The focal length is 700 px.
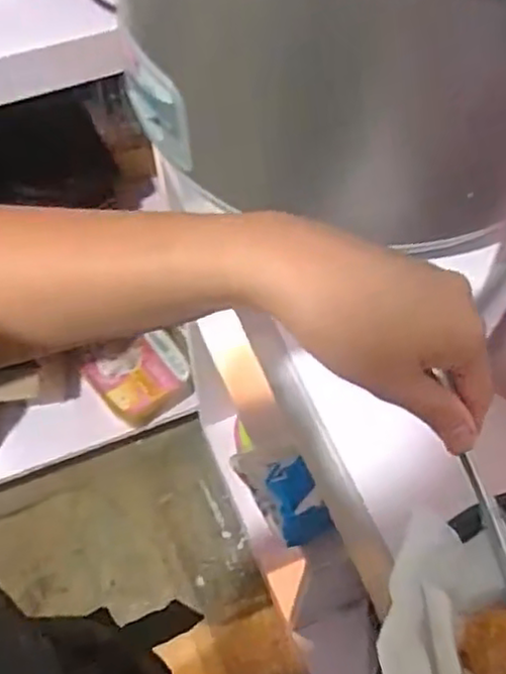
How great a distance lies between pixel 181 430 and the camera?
138.4 cm

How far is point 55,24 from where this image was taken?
0.70m

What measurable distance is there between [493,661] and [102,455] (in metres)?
1.14

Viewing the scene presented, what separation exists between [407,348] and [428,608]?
0.14 metres

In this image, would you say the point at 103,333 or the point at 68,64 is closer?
the point at 103,333

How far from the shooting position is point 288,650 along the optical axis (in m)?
1.18

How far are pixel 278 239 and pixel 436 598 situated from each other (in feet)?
0.65

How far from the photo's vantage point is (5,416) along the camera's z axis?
4.149 ft

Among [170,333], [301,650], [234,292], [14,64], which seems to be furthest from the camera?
[170,333]

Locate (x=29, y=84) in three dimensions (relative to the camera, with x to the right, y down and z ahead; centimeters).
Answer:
(-21.1, -23.8, 71.8)

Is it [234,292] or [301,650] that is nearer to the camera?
[234,292]

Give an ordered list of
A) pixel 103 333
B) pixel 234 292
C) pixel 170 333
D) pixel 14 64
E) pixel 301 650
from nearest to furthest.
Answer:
1. pixel 234 292
2. pixel 103 333
3. pixel 14 64
4. pixel 301 650
5. pixel 170 333

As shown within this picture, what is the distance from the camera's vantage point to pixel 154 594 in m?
1.26

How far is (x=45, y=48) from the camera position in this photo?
0.70 meters

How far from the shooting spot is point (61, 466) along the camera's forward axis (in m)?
1.39

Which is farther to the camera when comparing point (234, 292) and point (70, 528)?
point (70, 528)

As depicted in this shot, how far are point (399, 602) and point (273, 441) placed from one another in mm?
478

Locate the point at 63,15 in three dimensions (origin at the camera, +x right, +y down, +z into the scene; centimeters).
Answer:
(-17.5, -29.8, 70.9)

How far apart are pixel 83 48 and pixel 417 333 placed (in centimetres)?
54.5

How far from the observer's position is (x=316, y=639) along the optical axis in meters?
1.17

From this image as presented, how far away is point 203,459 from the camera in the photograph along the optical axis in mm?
1350

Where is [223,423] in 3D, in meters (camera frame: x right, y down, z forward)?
(-0.055, 0.166, 1.339)

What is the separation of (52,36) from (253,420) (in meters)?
0.43
